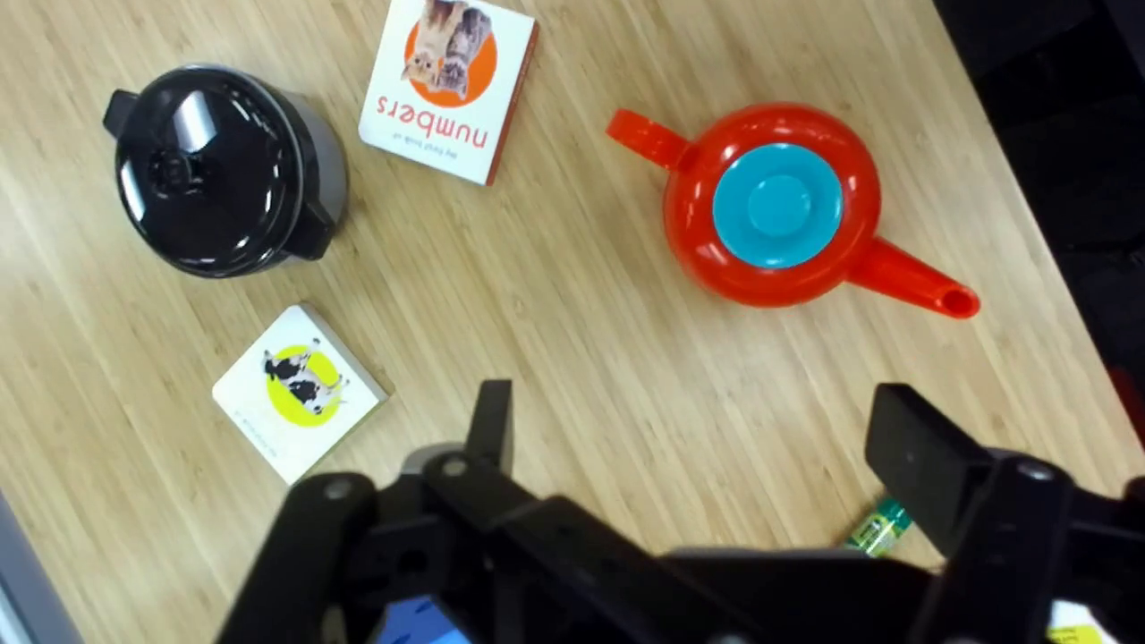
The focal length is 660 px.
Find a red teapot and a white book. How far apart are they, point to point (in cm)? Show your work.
Red teapot: pixel (773, 198), depth ≈ 29.5 cm
White book: pixel (296, 392), depth ≈ 46.1 cm
Gap in the image plane ≈ 30.2 cm
Depth gap = 46.1 − 29.5 = 16.6 cm
Straight-line distance = √(gap in the image plane² + depth gap²) = √(30.2² + 16.6²) = 34.5 cm
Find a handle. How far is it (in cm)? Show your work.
Pixel: (638, 132)
Edge pixels: (613, 118), (681, 157)
Span in pixels = √((681 − 613)² + (157 − 118)²) = 78 px
Physical span ≈ 3.9 cm
Depth = focal length × physical span / span in pixels = 660 × 3.9 / 78 = 33.0 cm
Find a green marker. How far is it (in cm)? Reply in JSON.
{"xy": [877, 535], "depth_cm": 38.2}
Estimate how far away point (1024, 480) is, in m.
0.11
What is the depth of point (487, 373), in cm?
44.0
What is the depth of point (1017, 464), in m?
0.12
